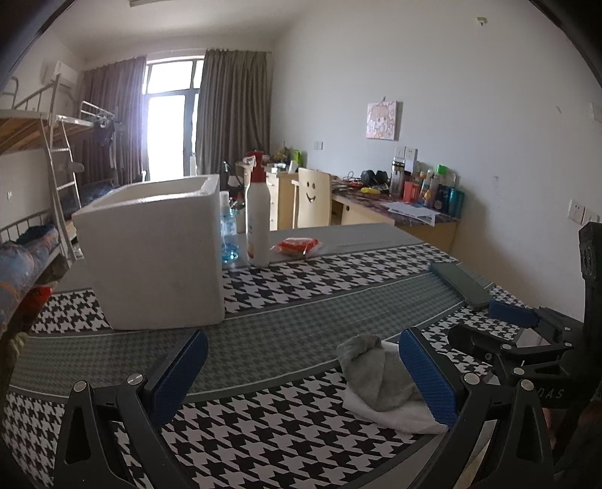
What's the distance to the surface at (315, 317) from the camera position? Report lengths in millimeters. 300 millimeters
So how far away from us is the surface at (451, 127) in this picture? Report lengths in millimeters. 922 millimeters
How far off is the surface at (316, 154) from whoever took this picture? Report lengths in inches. 87 inches
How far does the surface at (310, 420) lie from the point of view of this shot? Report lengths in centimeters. 17 centimeters
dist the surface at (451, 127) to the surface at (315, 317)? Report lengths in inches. 51 inches
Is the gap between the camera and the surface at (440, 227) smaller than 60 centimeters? No
